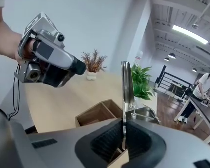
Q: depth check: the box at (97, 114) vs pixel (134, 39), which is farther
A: Pixel (134, 39).
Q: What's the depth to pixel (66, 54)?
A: ~10.6 cm.
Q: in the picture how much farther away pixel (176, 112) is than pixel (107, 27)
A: ~54.9 cm.
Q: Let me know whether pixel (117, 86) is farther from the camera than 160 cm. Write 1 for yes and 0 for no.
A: 0
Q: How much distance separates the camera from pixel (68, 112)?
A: ~35.7 cm.
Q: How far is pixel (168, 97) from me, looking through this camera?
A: ~223.6 cm.
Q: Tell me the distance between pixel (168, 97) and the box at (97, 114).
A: ~316.8 cm.
